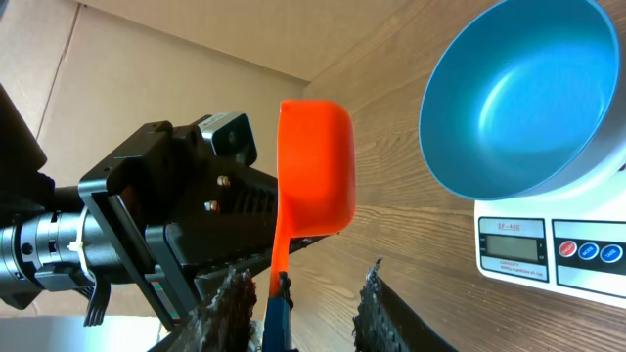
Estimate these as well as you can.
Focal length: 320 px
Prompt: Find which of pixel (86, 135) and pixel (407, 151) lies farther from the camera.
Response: Pixel (86, 135).

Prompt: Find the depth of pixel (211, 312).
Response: Approx. 67 mm.

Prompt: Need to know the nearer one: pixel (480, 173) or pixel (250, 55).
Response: Pixel (480, 173).

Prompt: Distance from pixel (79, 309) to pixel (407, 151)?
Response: Approx. 810 mm.

